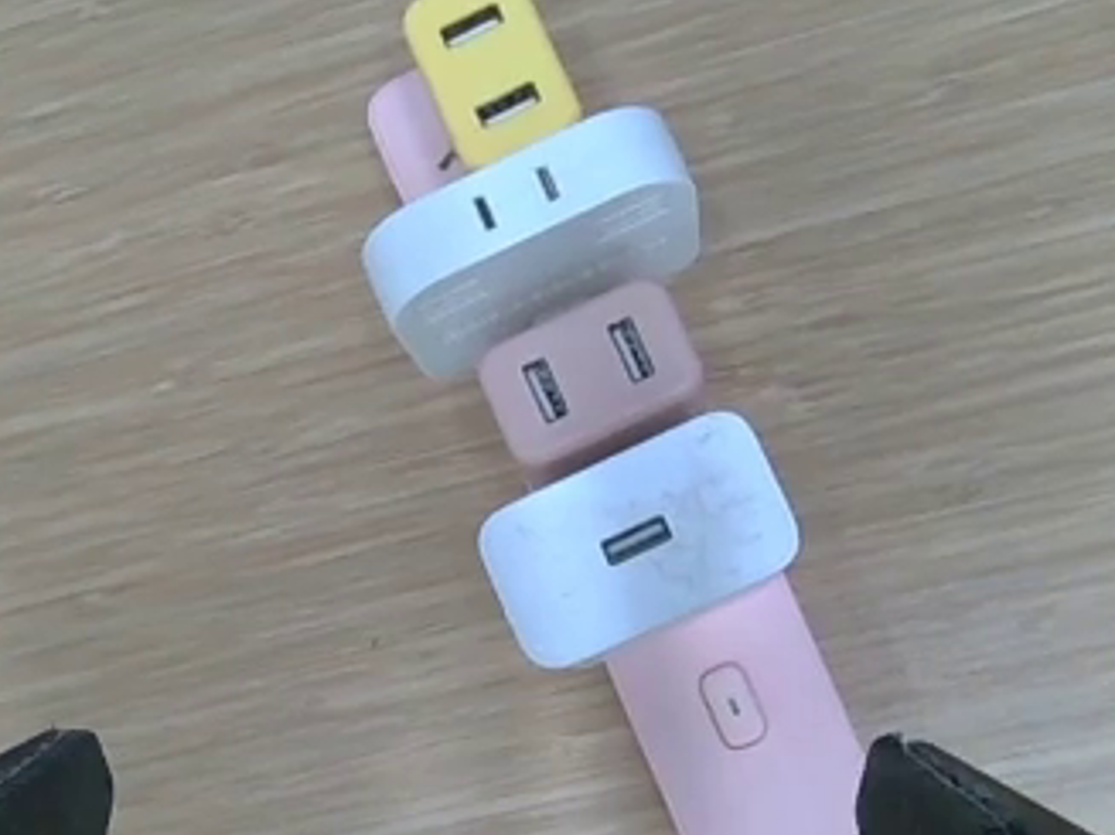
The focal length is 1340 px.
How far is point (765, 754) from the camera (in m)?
0.291
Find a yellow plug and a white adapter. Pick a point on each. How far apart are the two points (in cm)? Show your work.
Yellow plug: at (479, 42), depth ≈ 26.0 cm
White adapter: at (584, 213), depth ≈ 24.3 cm
Gap across the image ≈ 4.3 cm
Depth gap = 26.0 - 24.3 = 1.7 cm
Straight-line distance = sqrt(gap across the image^2 + depth gap^2) = sqrt(4.3^2 + 1.7^2) = 4.6 cm
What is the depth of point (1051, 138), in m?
0.313
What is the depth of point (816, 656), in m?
0.290
